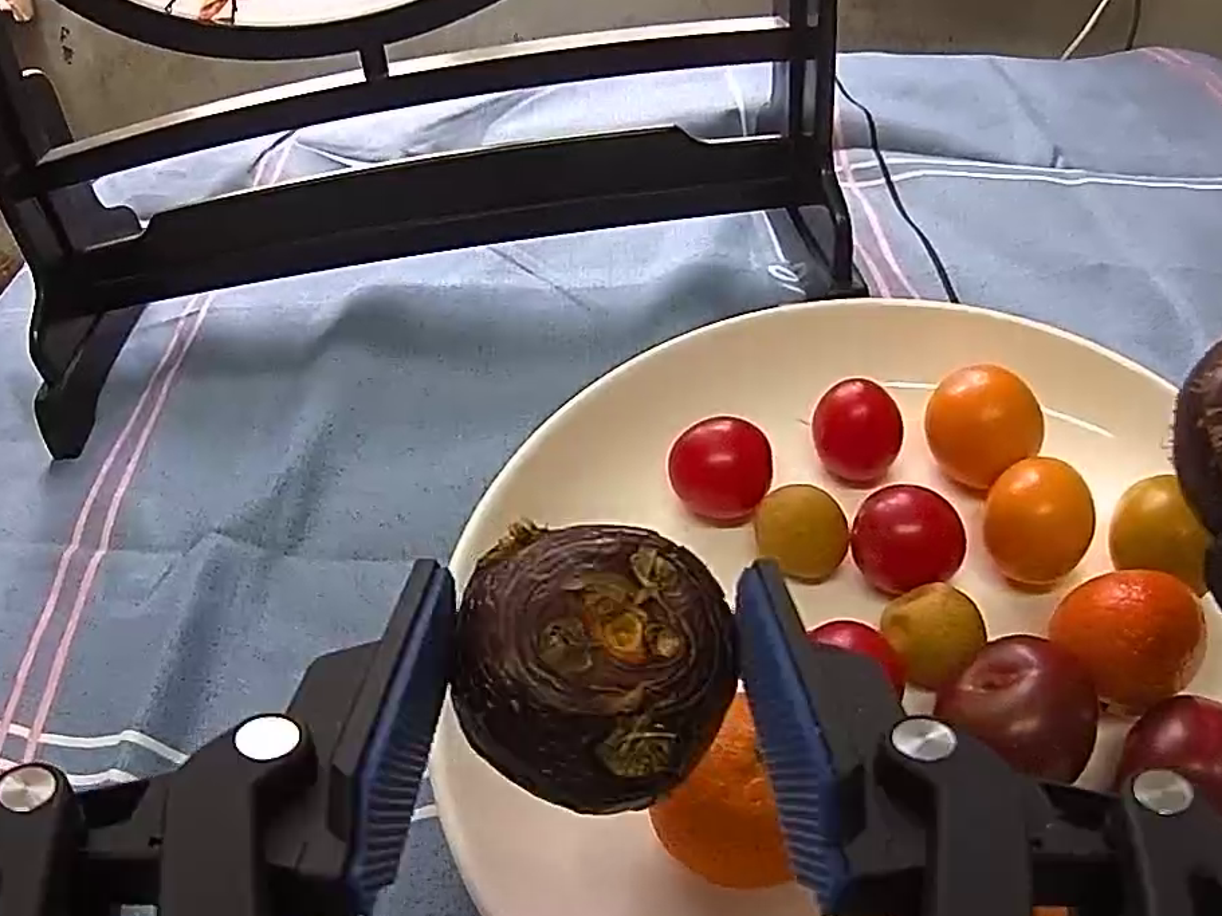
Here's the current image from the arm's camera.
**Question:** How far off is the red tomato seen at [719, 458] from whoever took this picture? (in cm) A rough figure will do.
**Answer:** approx. 23 cm

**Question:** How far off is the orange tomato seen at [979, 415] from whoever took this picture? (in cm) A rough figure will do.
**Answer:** approx. 23 cm

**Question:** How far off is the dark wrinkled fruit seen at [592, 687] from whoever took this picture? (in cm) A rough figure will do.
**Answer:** approx. 10 cm

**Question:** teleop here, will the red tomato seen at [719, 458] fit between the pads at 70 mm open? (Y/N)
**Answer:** Y

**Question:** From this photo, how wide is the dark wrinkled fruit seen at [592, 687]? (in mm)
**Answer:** approx. 39 mm

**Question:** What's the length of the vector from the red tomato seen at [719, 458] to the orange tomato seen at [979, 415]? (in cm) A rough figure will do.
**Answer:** approx. 8 cm

